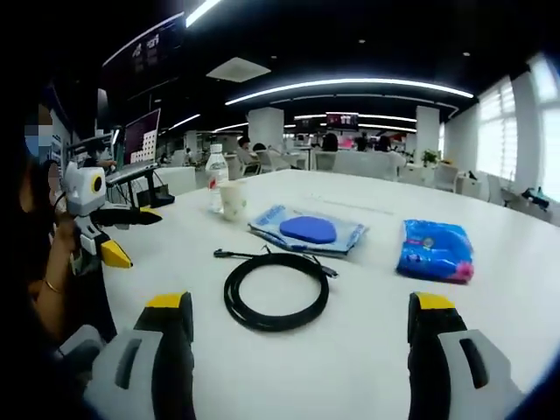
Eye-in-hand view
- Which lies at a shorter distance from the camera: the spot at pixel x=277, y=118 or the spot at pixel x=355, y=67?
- Going with the spot at pixel x=355, y=67.
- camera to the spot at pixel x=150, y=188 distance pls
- Looks like 73.9 centimeters.
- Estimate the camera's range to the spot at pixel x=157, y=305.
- The spot at pixel x=157, y=305 sits about 6.7 centimeters away.
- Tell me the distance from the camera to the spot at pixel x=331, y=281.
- Roughly 22.8 centimeters from the viewpoint.
